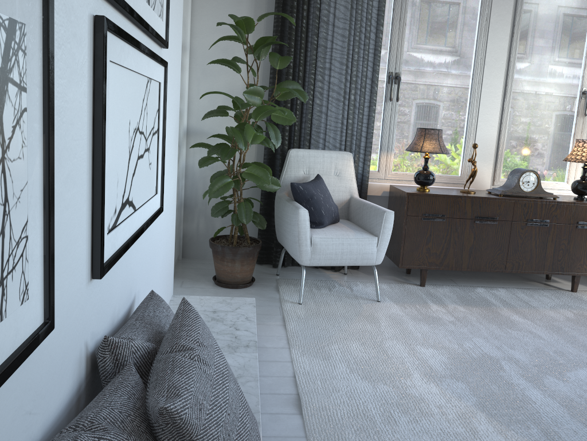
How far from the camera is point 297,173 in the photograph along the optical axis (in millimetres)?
3207

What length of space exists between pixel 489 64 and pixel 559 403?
7.84ft

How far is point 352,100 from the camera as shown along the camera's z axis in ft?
10.9

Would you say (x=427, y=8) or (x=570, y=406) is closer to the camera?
(x=570, y=406)

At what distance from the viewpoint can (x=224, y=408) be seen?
1.02 m

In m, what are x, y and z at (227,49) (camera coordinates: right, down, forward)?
(-0.43, -1.00, 3.37)

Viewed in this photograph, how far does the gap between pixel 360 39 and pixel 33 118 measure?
292 centimetres

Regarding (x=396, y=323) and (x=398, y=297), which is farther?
(x=398, y=297)

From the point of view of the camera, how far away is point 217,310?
2213 millimetres

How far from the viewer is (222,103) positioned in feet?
11.2

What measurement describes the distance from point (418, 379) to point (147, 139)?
1.40 m

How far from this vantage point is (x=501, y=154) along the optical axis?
3641 millimetres

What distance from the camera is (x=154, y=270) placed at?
6.00 ft

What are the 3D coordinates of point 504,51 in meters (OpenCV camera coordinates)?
(1.47, -1.03, 3.54)

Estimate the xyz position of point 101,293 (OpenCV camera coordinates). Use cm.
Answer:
(-43, 21, 113)

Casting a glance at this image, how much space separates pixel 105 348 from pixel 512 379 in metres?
1.70

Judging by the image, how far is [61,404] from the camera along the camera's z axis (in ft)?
2.96

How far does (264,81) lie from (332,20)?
594 mm

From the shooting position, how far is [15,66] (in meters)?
0.62

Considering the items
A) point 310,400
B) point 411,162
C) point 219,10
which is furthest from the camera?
point 411,162

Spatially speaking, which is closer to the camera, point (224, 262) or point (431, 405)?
point (431, 405)

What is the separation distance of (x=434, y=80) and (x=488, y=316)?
1656 millimetres

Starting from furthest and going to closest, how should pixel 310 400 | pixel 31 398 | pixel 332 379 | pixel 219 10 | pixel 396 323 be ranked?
pixel 219 10, pixel 396 323, pixel 332 379, pixel 310 400, pixel 31 398
